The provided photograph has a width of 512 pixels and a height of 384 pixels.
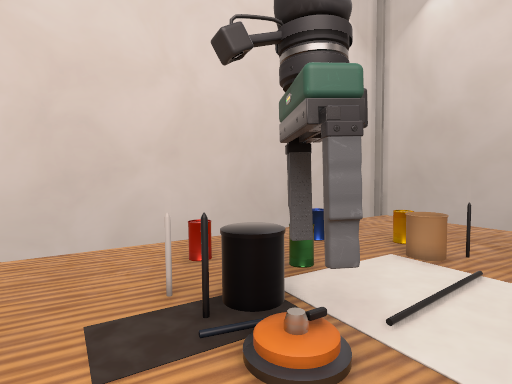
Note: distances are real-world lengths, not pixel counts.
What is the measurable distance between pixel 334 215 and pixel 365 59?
2.150m

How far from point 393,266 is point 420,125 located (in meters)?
1.521

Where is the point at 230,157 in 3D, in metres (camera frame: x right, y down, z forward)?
(-0.128, -0.173, 1.606)

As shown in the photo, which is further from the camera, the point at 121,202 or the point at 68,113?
the point at 121,202

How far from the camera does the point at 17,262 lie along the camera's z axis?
744mm

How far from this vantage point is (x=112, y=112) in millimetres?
1315

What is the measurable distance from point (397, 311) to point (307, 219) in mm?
229

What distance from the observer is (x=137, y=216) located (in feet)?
4.550

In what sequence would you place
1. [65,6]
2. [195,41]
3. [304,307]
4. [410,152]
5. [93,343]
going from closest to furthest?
[93,343], [304,307], [65,6], [195,41], [410,152]

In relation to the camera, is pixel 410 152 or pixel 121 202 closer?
pixel 121 202

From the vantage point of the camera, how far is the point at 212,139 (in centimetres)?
155.1

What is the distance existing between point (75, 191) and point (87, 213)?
98 mm

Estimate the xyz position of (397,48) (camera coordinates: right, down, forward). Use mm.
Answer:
(892, -905, 2019)

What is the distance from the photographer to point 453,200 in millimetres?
1769

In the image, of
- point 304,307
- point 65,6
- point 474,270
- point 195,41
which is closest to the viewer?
point 304,307

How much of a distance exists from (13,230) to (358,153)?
134.6cm

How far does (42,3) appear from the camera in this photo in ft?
3.855

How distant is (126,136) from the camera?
1.348 metres

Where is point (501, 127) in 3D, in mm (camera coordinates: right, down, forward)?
(1198, -315, 1563)

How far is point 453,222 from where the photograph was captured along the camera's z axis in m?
1.774

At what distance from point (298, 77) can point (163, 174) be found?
49.65 inches

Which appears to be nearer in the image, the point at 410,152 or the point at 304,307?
the point at 304,307

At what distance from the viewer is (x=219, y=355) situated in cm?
36.0
